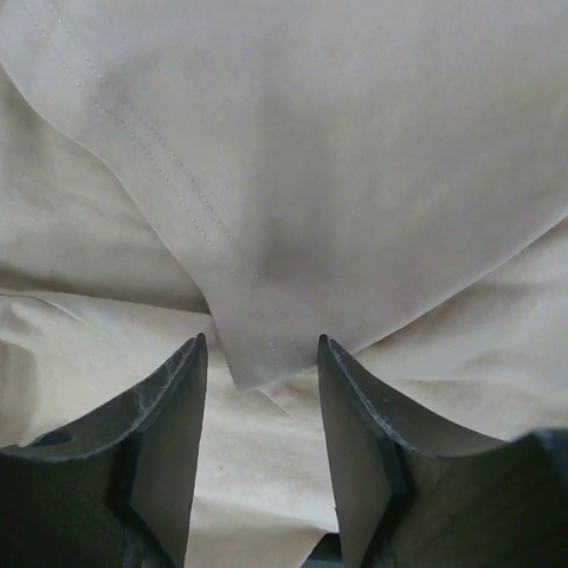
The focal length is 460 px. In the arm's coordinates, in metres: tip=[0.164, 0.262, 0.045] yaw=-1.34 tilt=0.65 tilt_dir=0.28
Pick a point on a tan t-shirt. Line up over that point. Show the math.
Tan t-shirt: at (282, 201)
Spot straight below the gripper: (264, 322)
Offset right in the picture ≈ 0.007 m
Offset up in the picture ≈ 0.046 m
Picture right, in the arm's axes = (cos(yaw), sin(yaw)) = (cos(-1.34), sin(-1.34)) = (0.229, -0.973)
Picture up, in the arm's axes = (-sin(yaw), cos(yaw)) = (0.973, 0.229)
Move = offset right * picture right + offset up * picture up = 0.007 * (0.229, -0.973) + 0.046 * (0.973, 0.229) = (0.046, 0.004) m
Goal = tip + move = (0.164, 0.262) + (0.046, 0.004) = (0.210, 0.266) m
Length of the move = sqrt(0.046^2 + 0.004^2) = 0.046 m
Lined up already (within 0.02 m)? 0.046 >= 0.02, so no
